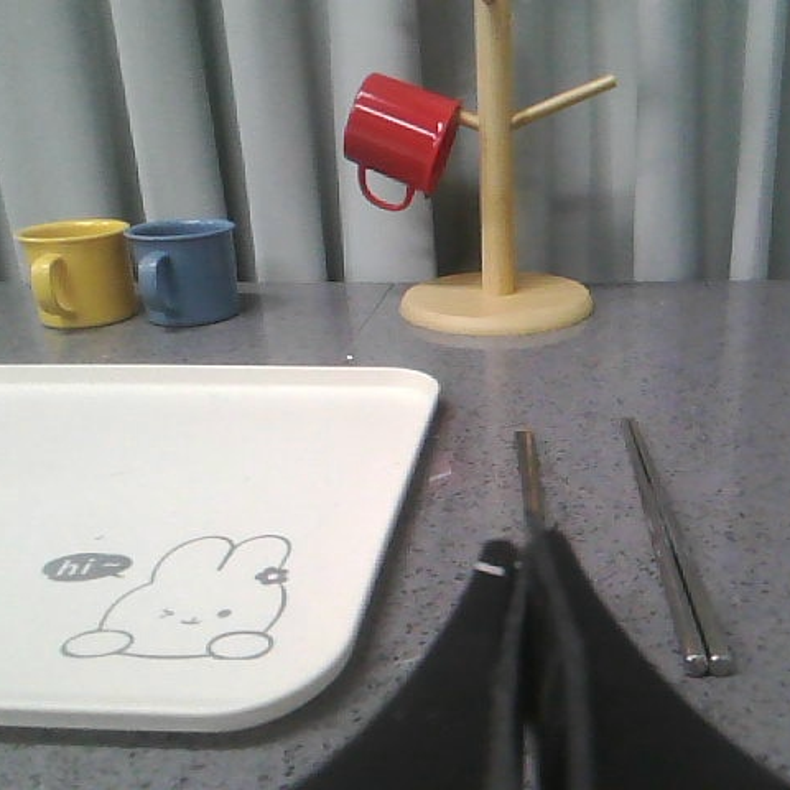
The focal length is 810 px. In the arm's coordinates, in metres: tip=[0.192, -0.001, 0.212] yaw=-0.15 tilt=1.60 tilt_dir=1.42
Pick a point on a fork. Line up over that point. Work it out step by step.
Fork: at (527, 469)
Going straight down, the gripper lands: below the image
Gap right in the image ≈ -0.002 m
Gap up in the image ≈ 0.238 m
Image right, in the arm's axes = (cos(yaw), sin(yaw)) = (cos(-0.15), sin(-0.15)) = (0.989, -0.149)
Image up, in the arm's axes = (-sin(yaw), cos(yaw)) = (0.149, 0.989)
Move = gap right * image right + gap up * image up = -0.002 * (0.989, -0.149) + 0.238 * (0.149, 0.989) = (0.033, 0.236) m
Target = tip + move = (0.192, -0.001) + (0.033, 0.236) = (0.225, 0.235) m
Length of the move = sqrt(0.033^2 + 0.236^2) = 0.238 m
Lined up to begin with (within 0.02 m)? 0.238 >= 0.02, so no
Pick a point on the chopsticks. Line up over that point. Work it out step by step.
Chopsticks: at (667, 545)
Going straight down, the gripper lands: below the image
Gap right in the image ≈ 0.051 m
Gap up in the image ≈ 0.171 m
Image right, in the arm's axes = (cos(yaw), sin(yaw)) = (cos(-0.15), sin(-0.15)) = (0.989, -0.149)
Image up, in the arm's axes = (-sin(yaw), cos(yaw)) = (0.149, 0.989)
Move = gap right * image right + gap up * image up = 0.051 * (0.989, -0.149) + 0.171 * (0.149, 0.989) = (0.076, 0.162) m
Target = tip + move = (0.192, -0.001) + (0.076, 0.162) = (0.268, 0.161) m
Length of the move = sqrt(0.076^2 + 0.162^2) = 0.179 m
Lined up to begin with (within 0.02 m)? 0.179 >= 0.02, so no
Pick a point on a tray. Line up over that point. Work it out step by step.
Tray: at (175, 496)
Going straight down, the gripper lands: below the image
Gap right in the image ≈ -0.154 m
Gap up in the image ≈ 0.217 m
Image right, in the arm's axes = (cos(yaw), sin(yaw)) = (cos(-0.15), sin(-0.15)) = (0.989, -0.149)
Image up, in the arm's axes = (-sin(yaw), cos(yaw)) = (0.149, 0.989)
Move = gap right * image right + gap up * image up = -0.154 * (0.989, -0.149) + 0.217 * (0.149, 0.989) = (-0.120, 0.238) m
Target = tip + move = (0.192, -0.001) + (-0.120, 0.238) = (0.072, 0.237) m
Length of the move = sqrt((-0.120)^2 + 0.238^2) = 0.267 m
Lined up to begin with (within 0.02 m)? 0.267 >= 0.02, so no
